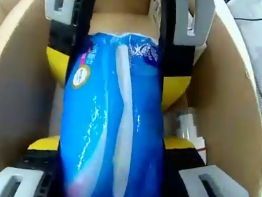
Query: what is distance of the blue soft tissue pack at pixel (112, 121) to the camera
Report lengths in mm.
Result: roughly 80 millimetres
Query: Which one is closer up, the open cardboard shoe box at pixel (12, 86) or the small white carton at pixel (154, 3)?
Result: the open cardboard shoe box
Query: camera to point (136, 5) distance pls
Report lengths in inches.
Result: roughly 7.3 inches
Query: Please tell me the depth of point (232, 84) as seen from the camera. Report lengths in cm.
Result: roughly 9.3 centimetres
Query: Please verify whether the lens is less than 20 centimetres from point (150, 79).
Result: yes
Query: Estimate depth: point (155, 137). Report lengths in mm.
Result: roughly 86 millimetres
